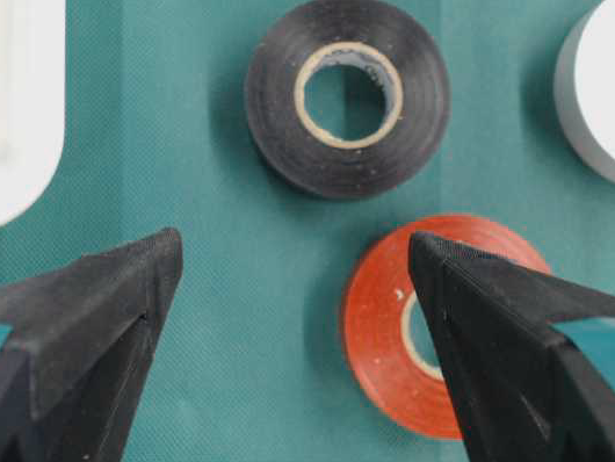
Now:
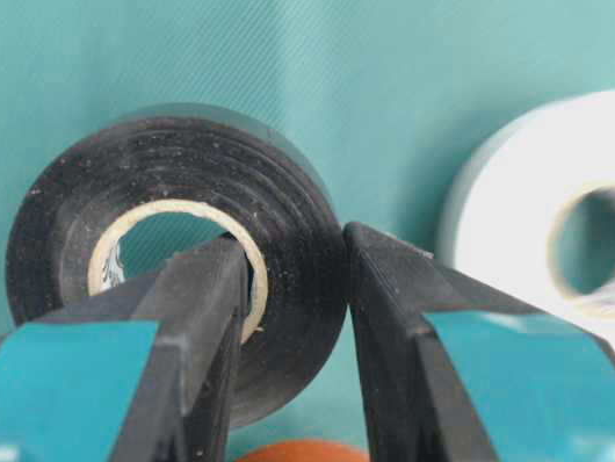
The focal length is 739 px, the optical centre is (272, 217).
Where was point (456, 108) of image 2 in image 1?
out of view
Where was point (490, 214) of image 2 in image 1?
[596, 48]
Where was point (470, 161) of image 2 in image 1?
[575, 29]
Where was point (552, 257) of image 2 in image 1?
out of view
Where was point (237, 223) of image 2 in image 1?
moved
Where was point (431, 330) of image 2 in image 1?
on the gripper
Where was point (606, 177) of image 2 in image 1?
out of view
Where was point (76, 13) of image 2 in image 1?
out of view
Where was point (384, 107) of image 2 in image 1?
out of view
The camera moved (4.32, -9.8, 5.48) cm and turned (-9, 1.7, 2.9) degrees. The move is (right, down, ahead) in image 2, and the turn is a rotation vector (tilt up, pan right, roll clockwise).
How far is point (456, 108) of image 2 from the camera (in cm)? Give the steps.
Same point in image 1: out of view, so can't triangulate
Estimated depth: about 19.5 cm
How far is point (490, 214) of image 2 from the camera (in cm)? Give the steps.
Same point in image 1: (596, 48)
Lens distortion: small
Without the rotation = (596, 48) rotated by (9, -1.7, -2.9) degrees = (574, -93)
Disparity in y = -93 - 214 = -307 px
Pixels from centre = -93 - 217 = -310 px
Depth = (focal length * move down - pixels from centre * move ahead) / disparity = (739 * (-9.8) - (-310) * 5.48) / (-307) = (-7242.2 - (-1698.8)) / (-307) = -5543.4 / (-307) = 18.1 cm
